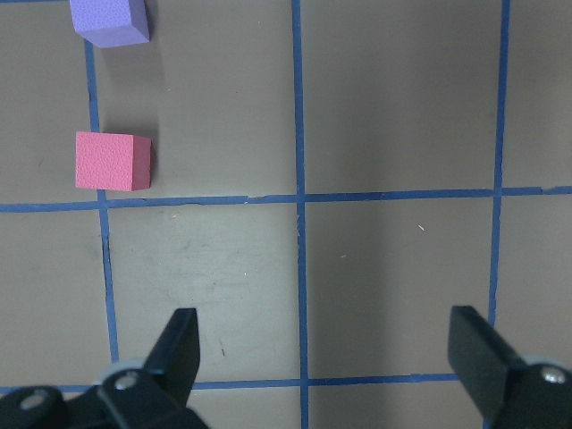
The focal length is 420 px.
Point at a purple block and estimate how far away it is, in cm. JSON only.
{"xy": [110, 22], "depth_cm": 41.8}
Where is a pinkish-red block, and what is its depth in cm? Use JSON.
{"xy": [112, 161], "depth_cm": 44.0}
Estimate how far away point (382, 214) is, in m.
0.512
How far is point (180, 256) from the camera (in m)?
0.515
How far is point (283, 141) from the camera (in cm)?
49.8
